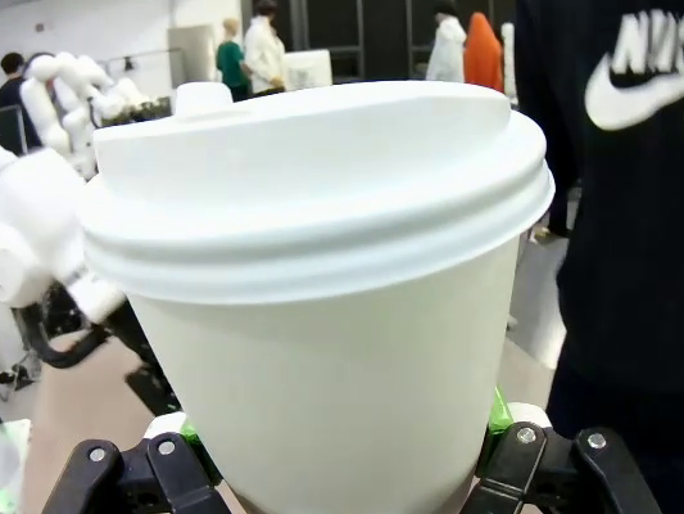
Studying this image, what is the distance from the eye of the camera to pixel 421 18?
5.933 meters

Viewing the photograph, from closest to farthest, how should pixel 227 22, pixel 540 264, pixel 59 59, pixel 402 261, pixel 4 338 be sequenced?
pixel 402 261
pixel 59 59
pixel 4 338
pixel 540 264
pixel 227 22

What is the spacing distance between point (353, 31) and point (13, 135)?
480.3cm

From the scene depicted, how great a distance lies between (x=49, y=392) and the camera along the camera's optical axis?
2.117ft

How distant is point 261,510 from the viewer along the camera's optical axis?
0.095 metres

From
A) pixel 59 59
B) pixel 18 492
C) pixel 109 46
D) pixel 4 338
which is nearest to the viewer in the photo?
pixel 18 492

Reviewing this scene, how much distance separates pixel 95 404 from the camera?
631 mm

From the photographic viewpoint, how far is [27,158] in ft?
1.258

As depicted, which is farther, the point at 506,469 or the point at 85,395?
the point at 85,395

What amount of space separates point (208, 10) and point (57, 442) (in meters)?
5.980

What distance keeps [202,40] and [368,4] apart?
2296 mm

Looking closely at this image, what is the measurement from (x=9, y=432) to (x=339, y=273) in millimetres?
983

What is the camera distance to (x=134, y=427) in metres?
0.592

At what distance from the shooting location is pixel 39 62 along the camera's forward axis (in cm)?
155.1

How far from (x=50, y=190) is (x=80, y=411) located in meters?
0.396

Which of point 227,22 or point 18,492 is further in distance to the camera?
point 227,22

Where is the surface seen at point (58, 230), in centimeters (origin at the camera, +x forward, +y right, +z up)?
(39.2, -27.2, 2.5)

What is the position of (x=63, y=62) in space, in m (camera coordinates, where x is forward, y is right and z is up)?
(1.632, -1.189, 0.833)

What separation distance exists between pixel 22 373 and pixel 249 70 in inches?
119.07

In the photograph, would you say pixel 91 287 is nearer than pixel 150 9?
Yes

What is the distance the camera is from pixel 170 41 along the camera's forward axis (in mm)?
5208

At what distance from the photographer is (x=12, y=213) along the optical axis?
0.382 metres

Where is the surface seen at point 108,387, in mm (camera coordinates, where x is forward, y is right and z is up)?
(668, -374, -211)
